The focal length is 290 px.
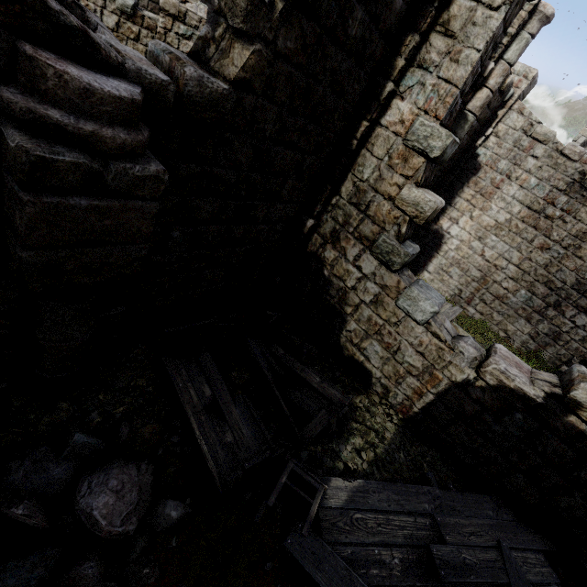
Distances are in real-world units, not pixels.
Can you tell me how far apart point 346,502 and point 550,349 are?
41.1ft

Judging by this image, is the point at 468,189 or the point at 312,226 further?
the point at 468,189

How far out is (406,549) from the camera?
3971 millimetres

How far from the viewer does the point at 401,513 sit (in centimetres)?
435

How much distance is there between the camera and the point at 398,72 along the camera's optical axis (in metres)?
4.82

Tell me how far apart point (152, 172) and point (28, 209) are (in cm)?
89

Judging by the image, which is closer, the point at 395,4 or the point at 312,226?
the point at 395,4

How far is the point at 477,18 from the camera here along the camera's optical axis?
4.30 metres

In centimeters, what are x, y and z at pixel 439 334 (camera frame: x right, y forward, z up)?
(272, 546, -76)

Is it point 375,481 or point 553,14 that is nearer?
point 375,481

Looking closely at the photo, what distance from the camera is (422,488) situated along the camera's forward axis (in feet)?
15.7

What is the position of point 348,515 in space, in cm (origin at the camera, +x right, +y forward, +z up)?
(74, 400, -302)

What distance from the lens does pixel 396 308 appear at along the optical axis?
5844 millimetres

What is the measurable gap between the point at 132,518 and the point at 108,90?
12.5 feet

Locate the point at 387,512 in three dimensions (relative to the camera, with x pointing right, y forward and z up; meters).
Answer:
(1.37, 4.27, -3.18)

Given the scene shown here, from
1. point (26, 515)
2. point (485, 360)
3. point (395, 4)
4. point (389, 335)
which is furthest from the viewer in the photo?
point (389, 335)

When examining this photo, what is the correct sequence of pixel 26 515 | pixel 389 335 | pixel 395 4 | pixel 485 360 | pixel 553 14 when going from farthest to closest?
pixel 553 14 > pixel 389 335 > pixel 485 360 > pixel 395 4 > pixel 26 515

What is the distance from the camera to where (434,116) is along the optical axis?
485cm

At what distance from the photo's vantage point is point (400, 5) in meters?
4.25

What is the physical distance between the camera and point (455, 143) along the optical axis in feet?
16.7

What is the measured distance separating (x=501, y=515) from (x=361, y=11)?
26.6 feet

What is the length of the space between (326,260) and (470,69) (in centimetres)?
392

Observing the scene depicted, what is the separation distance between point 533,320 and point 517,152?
669 centimetres
